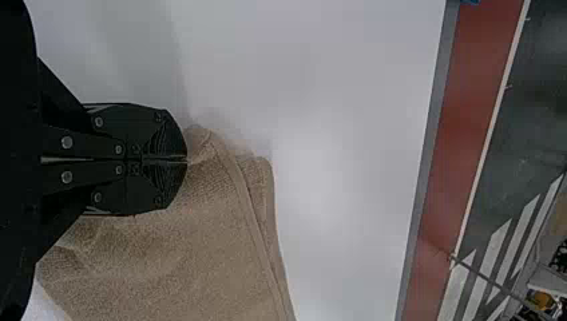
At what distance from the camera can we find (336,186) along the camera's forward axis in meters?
0.340

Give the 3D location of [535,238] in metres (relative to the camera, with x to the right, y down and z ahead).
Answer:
(4.727, 1.491, 5.379)

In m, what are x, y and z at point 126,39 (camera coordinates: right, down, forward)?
(-0.097, -0.074, 0.177)

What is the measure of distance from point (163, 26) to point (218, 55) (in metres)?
0.041

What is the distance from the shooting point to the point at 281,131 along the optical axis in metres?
0.267

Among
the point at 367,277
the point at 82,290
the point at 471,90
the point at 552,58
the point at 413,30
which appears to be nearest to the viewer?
the point at 82,290

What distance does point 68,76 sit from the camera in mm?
168

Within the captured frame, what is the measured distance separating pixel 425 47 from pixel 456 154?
2338 millimetres

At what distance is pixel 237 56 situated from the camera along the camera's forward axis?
22.0 centimetres

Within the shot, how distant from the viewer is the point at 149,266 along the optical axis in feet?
0.765

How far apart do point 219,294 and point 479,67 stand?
7.867 ft

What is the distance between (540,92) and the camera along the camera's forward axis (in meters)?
2.902

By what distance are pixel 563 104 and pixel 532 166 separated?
0.801 m

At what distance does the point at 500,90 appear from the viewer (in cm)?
236.4

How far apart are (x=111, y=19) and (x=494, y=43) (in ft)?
8.393

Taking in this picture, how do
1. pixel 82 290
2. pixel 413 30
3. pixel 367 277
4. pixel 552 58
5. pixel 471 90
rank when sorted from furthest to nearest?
1. pixel 552 58
2. pixel 471 90
3. pixel 367 277
4. pixel 413 30
5. pixel 82 290

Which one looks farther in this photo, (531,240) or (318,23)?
(531,240)

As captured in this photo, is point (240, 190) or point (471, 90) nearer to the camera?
point (240, 190)

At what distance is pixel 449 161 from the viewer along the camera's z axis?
2.304 meters

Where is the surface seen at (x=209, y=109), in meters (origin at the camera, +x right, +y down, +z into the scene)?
(-0.057, -0.039, 0.222)

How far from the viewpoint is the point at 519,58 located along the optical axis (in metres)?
2.338

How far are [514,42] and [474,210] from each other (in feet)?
5.542

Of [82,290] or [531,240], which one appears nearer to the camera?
[82,290]
